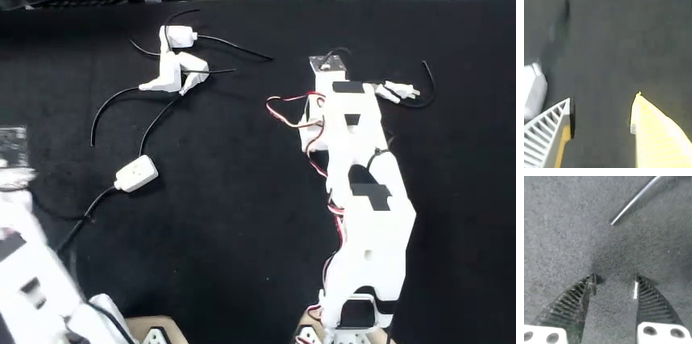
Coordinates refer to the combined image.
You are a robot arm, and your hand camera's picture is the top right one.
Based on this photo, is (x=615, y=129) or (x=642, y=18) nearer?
(x=615, y=129)

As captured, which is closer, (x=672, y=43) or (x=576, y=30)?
(x=672, y=43)

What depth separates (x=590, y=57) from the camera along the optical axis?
0.889ft

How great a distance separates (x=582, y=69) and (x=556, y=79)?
34 millimetres

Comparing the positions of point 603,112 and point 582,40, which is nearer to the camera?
point 603,112

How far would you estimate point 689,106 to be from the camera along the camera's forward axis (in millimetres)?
206

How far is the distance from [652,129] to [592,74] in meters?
0.16

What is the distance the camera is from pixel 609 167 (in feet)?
0.71

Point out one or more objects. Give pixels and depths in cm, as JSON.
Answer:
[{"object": "socket block", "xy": [526, 91], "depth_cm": 25.4}]

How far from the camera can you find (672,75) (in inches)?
8.72

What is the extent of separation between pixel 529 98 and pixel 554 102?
0.03m

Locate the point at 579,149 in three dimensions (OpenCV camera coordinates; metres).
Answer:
(-0.026, 0.059, 0.234)

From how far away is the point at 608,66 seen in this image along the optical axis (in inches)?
10.07

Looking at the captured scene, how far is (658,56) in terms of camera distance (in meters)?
0.23

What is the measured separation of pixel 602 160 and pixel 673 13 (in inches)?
5.92

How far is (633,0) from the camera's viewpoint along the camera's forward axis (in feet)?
0.91

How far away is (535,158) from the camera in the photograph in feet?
0.29

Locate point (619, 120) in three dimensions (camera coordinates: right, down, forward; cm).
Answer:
(1.0, 3.2, 22.7)
